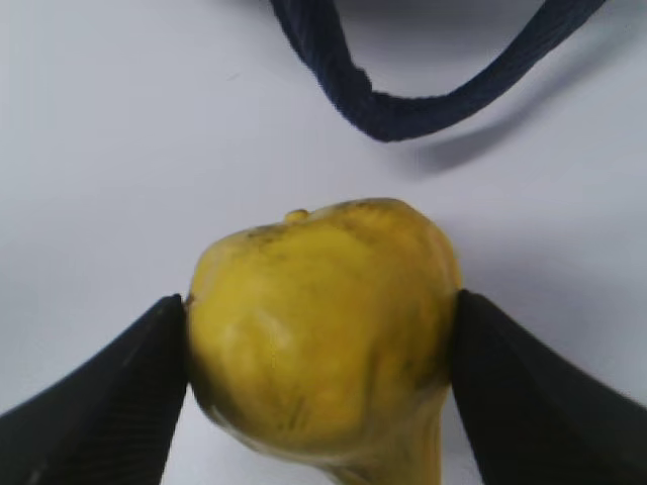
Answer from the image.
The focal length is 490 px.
**fingertips—the pear located at (318,324) distance, in centimetres? No need to be exact.**
Roughly 3 centimeters

